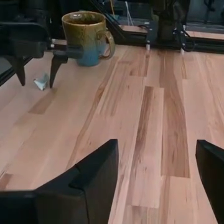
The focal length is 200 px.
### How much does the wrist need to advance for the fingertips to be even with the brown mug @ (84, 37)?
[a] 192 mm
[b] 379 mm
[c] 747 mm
b

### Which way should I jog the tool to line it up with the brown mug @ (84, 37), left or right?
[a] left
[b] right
a

